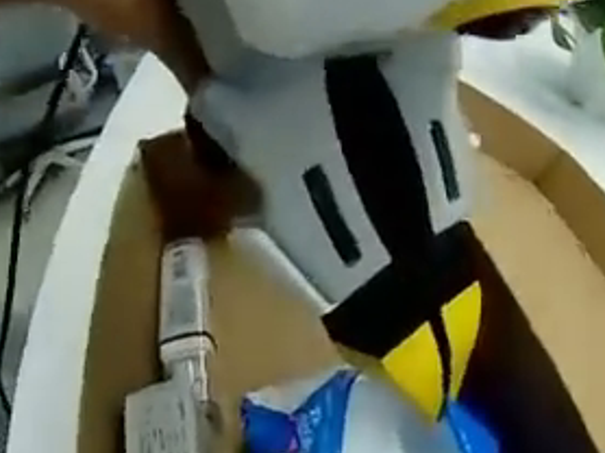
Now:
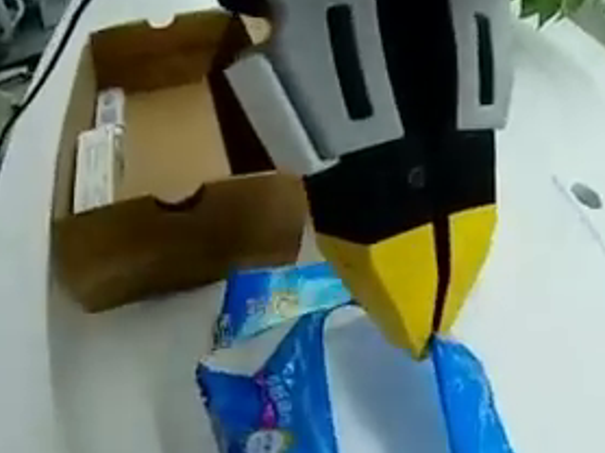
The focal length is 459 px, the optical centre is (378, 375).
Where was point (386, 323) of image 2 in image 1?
moved
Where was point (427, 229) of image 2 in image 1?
moved
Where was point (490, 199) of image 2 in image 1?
moved
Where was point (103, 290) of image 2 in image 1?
out of view
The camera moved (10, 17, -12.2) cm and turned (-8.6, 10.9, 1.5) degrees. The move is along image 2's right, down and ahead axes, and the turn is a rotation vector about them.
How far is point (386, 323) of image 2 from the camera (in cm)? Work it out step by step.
Match in image 1: it moved, so can't triangulate
Depth ≈ 12.5 cm
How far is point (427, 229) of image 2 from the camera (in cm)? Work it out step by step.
Match in image 1: it moved, so can't triangulate
Depth ≈ 11.0 cm
